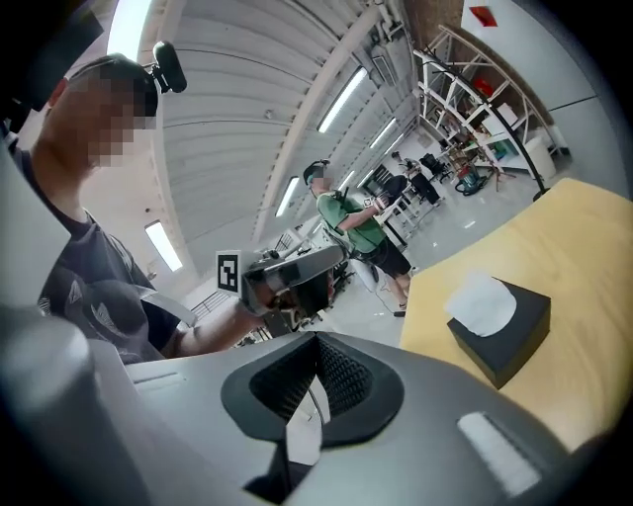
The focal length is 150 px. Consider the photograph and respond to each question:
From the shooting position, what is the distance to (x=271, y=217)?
4.019 m

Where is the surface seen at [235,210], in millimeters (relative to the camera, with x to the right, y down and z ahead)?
(-1618, -944, 2714)

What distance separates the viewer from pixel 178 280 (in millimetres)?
2650

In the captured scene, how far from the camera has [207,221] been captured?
2.301 m

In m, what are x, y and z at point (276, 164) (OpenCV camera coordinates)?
(-0.758, -1.766, 2.503)

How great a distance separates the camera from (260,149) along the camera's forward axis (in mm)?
1951

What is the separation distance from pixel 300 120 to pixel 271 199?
68.39 inches

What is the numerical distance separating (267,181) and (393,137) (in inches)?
185.61

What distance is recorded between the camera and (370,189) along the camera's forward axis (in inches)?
179.33

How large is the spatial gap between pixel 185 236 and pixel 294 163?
2.539m

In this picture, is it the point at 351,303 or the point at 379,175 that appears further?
the point at 379,175

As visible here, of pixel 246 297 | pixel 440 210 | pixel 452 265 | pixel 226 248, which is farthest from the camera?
pixel 226 248

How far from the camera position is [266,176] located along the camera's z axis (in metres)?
2.584

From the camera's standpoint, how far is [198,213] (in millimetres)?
2006

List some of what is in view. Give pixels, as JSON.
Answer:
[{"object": "box", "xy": [509, 337]}]

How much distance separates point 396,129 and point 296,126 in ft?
14.283

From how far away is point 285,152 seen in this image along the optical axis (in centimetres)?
227.9

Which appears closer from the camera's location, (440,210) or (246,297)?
(246,297)
